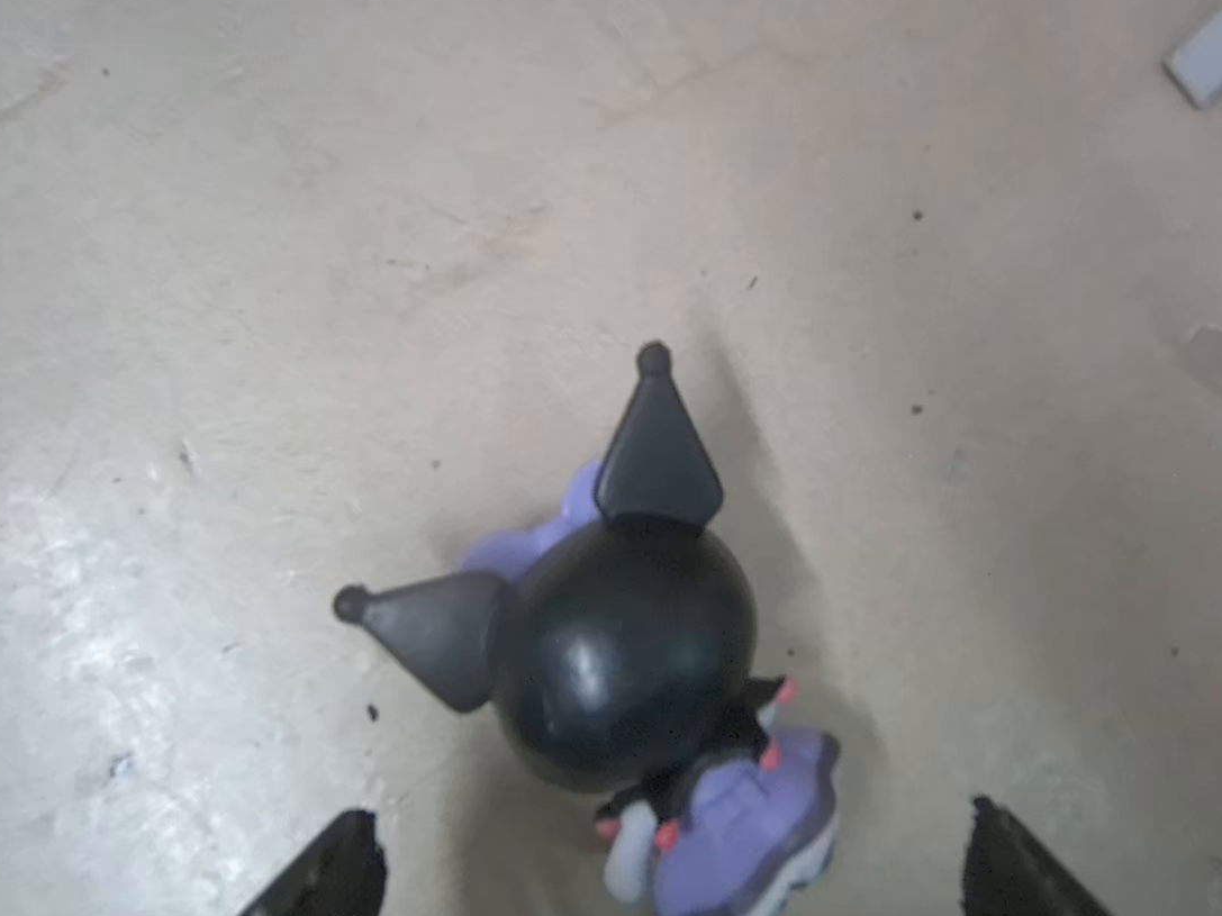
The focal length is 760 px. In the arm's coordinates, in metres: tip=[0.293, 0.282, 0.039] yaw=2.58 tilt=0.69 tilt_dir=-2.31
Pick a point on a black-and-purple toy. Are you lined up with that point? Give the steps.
Black-and-purple toy: pixel (622, 656)
Where the gripper would land, going straight down: (665, 865)
Gap right in the picture: about -0.006 m
Gap up in the picture: about 0.025 m
Picture right, in the arm's axes = (cos(yaw), sin(yaw)) = (cos(2.58), sin(2.58)) = (-0.846, 0.533)
Picture up, in the arm's axes = (-sin(yaw), cos(yaw)) = (-0.533, -0.846)
Move = gap right * picture right + gap up * picture up = -0.006 * (-0.846, 0.533) + 0.025 * (-0.533, -0.846) = (-0.008, -0.024) m
New position = tip + move = (0.293, 0.282) + (-0.008, -0.024) = (0.285, 0.258) m
Length of the move = sqrt((-0.008)^2 + (-0.024)^2) = 0.025 m
Lined up (within 0.02 m)? 0.025 >= 0.02, so no
